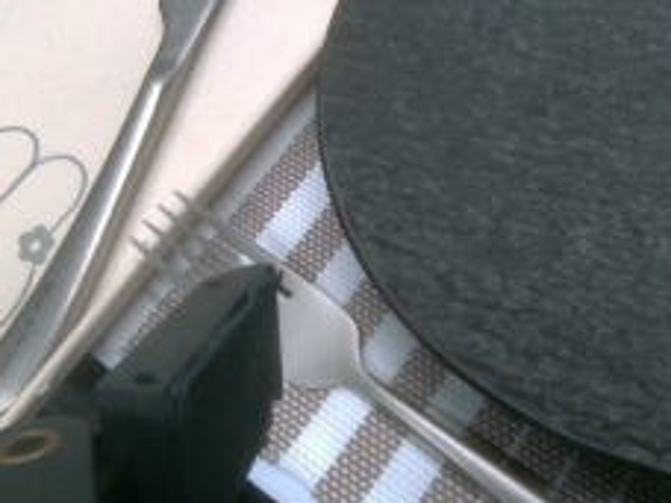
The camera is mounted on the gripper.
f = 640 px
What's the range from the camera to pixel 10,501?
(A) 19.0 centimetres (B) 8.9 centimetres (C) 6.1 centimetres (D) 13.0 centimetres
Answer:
C
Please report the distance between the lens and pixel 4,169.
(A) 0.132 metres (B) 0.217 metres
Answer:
B
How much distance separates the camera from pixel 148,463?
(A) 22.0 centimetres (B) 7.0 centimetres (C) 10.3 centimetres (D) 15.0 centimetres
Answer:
B
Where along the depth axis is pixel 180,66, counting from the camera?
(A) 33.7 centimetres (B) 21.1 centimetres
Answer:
B
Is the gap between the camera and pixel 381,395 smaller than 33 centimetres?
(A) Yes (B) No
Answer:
A
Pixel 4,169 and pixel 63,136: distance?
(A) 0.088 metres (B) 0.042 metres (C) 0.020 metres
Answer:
C
